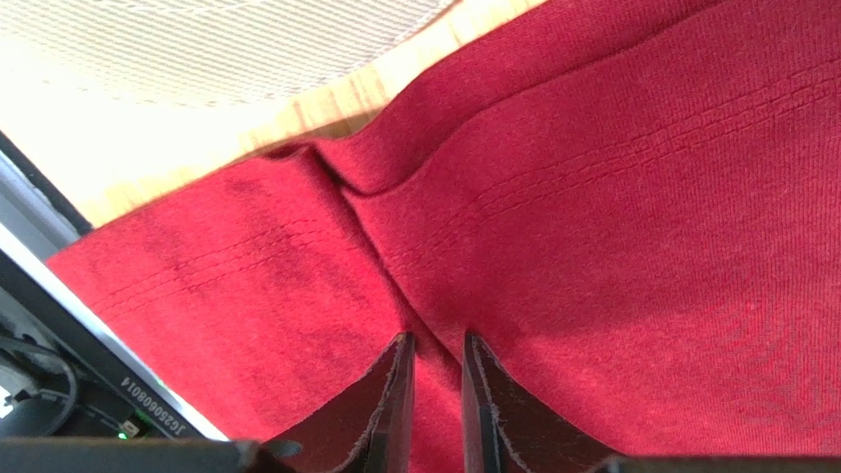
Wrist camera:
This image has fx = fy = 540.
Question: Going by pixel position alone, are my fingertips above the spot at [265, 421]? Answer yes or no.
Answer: Yes.

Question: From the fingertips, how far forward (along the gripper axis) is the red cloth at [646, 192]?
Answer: 0.008 meters or so.

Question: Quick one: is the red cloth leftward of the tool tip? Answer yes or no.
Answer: no

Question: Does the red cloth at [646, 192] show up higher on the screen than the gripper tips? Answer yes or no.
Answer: Yes.

